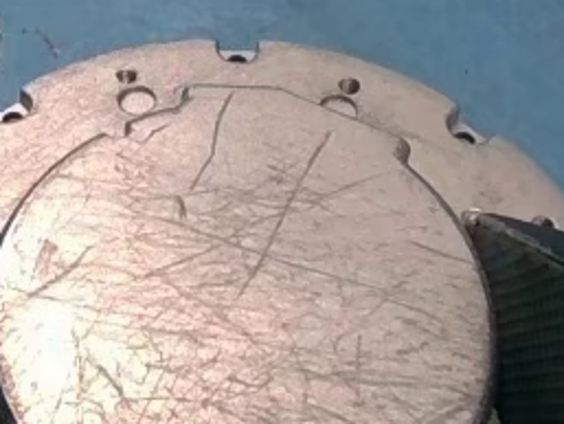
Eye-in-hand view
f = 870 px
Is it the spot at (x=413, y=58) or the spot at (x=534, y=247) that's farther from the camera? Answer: The spot at (x=413, y=58).
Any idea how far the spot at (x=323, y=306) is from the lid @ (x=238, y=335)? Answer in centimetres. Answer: Roughly 1.0 centimetres.
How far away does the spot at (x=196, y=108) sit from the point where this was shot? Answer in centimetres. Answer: Roughly 11.1 centimetres.
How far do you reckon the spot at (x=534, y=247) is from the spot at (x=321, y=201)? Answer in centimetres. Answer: Roughly 2.3 centimetres.
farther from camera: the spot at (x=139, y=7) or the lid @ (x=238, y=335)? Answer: The spot at (x=139, y=7).
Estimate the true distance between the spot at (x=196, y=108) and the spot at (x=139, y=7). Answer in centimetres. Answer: Roughly 8.9 centimetres.
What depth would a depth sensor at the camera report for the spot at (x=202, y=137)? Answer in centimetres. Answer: Roughly 10.8 centimetres.
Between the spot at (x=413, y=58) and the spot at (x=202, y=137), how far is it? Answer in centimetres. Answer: Roughly 8.4 centimetres.
